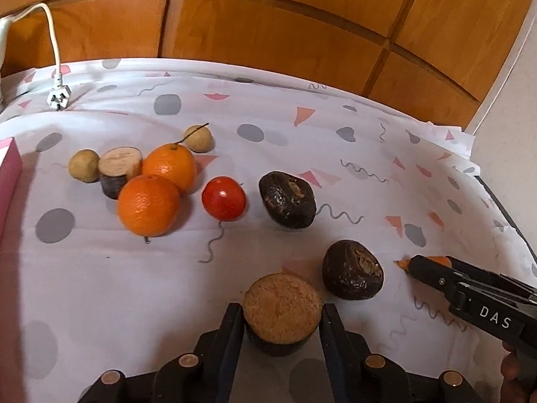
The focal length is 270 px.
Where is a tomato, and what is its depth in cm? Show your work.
Position in the image: (223, 199)
Endpoints: (201, 198), (246, 198)
Size in the image = 246 - 201 = 45 px
Real size ~ 2.9 cm
Depth = focal length * real size / size in the image = 270 * 2.9 / 45 = 17.4 cm
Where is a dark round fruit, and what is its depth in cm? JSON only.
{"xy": [352, 273], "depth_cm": 15.7}
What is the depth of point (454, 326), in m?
0.176
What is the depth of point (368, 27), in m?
0.338
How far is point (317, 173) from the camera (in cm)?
25.9
